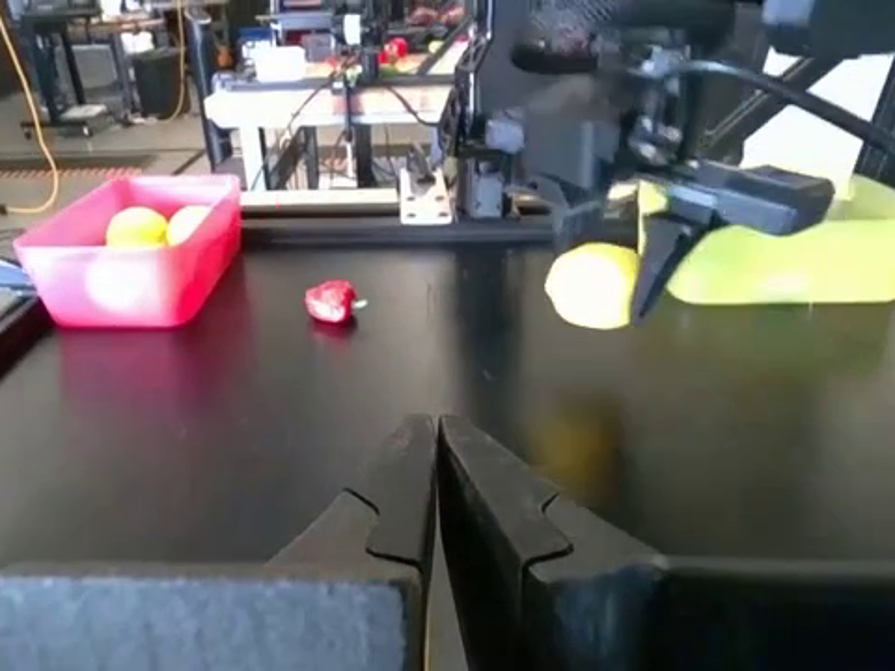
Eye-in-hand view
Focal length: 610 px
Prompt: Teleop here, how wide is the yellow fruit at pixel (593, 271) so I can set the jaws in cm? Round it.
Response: Approx. 5 centimeters

